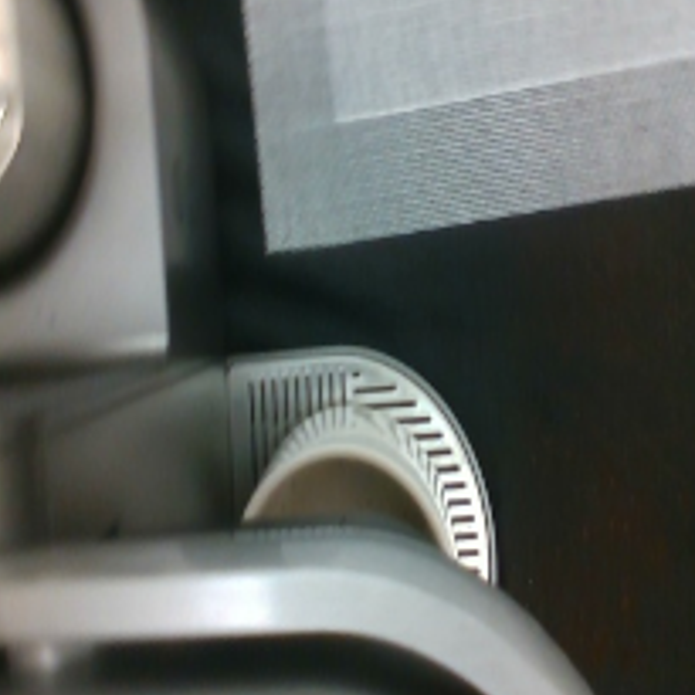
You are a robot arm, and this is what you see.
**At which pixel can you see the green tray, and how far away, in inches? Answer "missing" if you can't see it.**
missing

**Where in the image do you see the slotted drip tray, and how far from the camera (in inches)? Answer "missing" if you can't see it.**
[432, 439], 15.9 in

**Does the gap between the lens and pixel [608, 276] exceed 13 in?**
Yes.

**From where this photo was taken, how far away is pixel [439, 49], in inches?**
Depth: 16.8 in.

